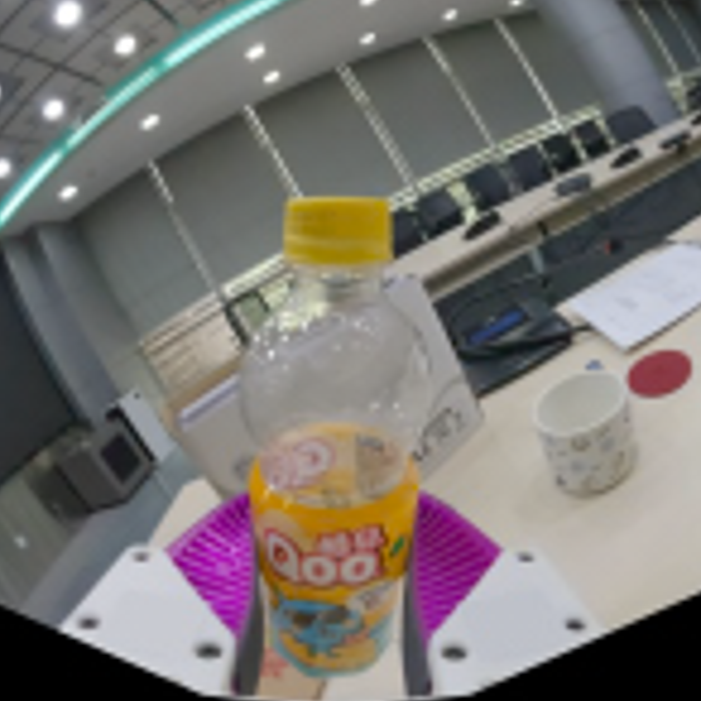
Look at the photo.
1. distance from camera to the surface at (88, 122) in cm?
About 274 centimeters.
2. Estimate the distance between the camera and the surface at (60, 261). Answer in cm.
About 381 centimeters.
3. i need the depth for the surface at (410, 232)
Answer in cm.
About 463 centimeters.
